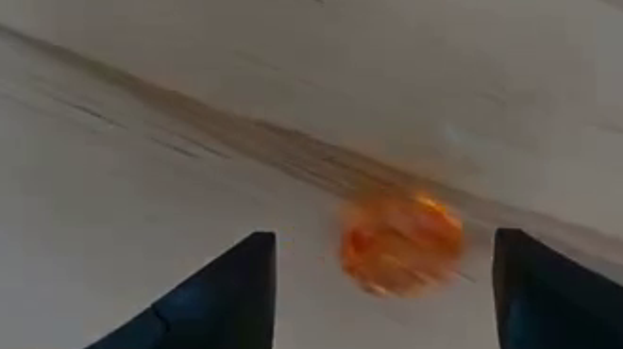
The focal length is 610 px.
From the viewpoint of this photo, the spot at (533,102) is 117mm away.
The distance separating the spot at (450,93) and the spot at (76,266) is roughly 80mm.
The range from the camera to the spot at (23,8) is 106mm.
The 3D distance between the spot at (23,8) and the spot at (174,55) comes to 27mm.
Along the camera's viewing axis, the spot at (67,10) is 106mm out.
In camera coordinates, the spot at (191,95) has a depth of 113mm.
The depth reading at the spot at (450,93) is 116mm.
